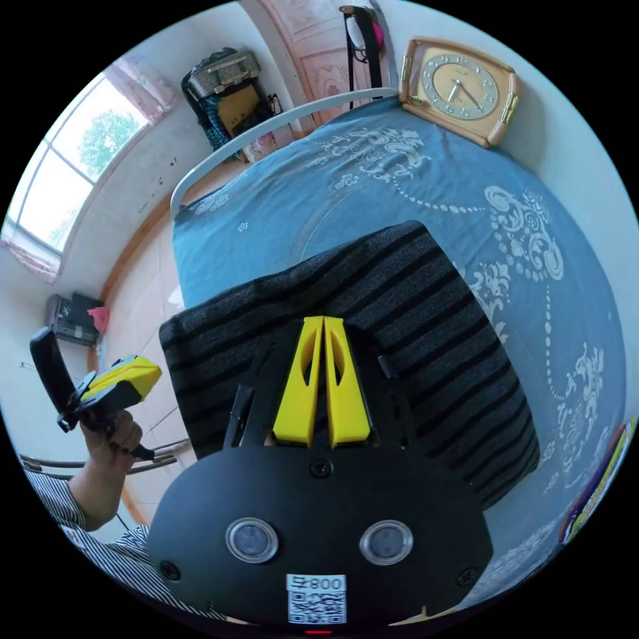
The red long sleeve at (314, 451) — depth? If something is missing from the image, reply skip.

skip

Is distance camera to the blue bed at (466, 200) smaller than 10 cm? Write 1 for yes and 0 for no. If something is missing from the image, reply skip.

0

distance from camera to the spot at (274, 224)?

35.6 cm.

